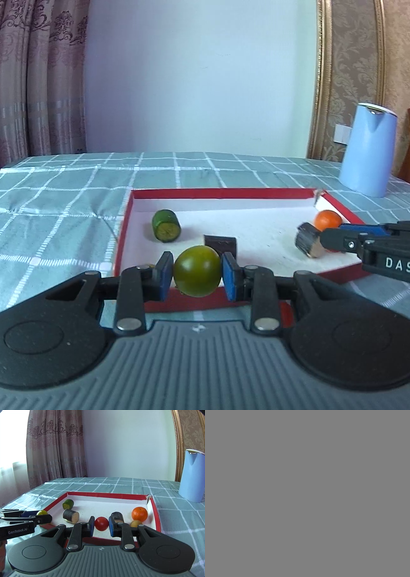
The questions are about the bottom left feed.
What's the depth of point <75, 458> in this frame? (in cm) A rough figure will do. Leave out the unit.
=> 125
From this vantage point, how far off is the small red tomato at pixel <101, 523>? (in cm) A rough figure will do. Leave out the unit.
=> 12
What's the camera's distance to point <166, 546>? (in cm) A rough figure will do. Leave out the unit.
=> 5
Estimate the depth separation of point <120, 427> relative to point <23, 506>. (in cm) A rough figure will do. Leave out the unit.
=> 58
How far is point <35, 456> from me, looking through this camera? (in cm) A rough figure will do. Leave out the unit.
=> 81
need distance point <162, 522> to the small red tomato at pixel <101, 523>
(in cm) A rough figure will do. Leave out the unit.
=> 20
